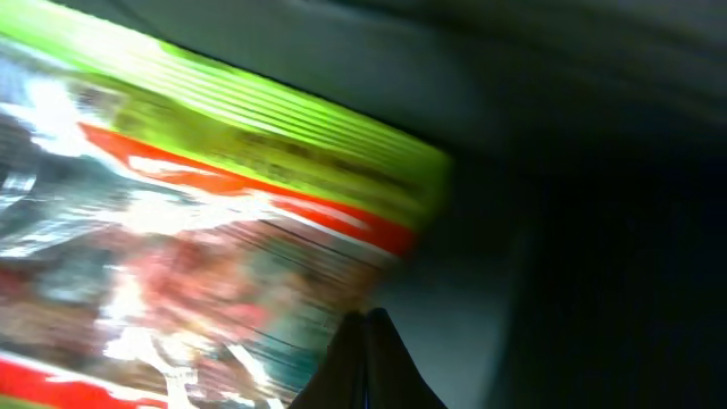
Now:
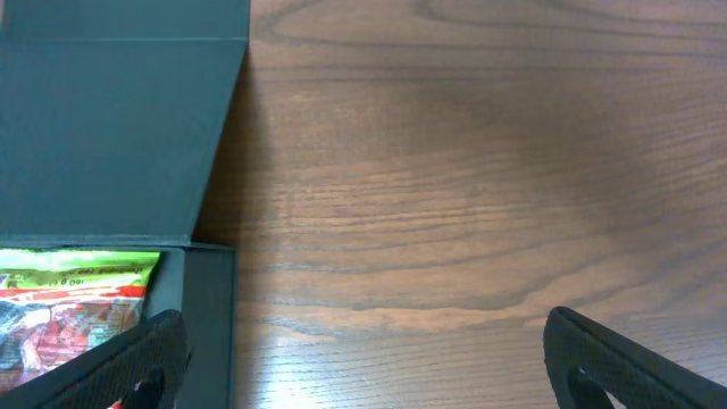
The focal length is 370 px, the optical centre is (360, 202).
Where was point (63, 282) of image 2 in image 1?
[240, 160]
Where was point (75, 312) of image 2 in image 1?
[252, 242]
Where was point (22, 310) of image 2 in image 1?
[133, 196]
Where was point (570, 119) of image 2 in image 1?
out of view
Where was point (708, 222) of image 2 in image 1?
out of view
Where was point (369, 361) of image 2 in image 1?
out of view
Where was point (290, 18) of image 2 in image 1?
out of view
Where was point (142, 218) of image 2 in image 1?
out of view
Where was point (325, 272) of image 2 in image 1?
out of view
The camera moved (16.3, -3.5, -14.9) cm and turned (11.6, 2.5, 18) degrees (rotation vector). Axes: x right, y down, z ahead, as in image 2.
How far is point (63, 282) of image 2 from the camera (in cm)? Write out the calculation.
Same point in image 1: (240, 160)
Lens distortion: small
Without the rotation = (240, 160) rotated by (-11.6, -2.5, -18) degrees = (226, 277)
Parallax in x = 226 - 63 = 163 px
Pixels from centre = 226 - 360 = -134 px
Depth = (focal length * move right - pixels from centre * move ahead) / parallax = (370 * 16.3 - (-134) * (-14.9)) / 163 = (6031 - 1996.6) / 163 = 4034.4 / 163 = 24.8 cm
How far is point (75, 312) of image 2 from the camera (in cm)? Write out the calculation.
Same point in image 1: (252, 242)
Lens distortion: small
Without the rotation = (252, 242) rotated by (-11.6, -2.5, -18) degrees = (259, 357)
Parallax in x = 259 - 75 = 184 px
Pixels from centre = 259 - 360 = -101 px
Depth = (focal length * move right - pixels from centre * move ahead) / parallax = (370 * 16.3 - (-101) * (-14.9)) / 184 = (6031 - 1504.9) / 184 = 4526.1 / 184 = 24.6 cm
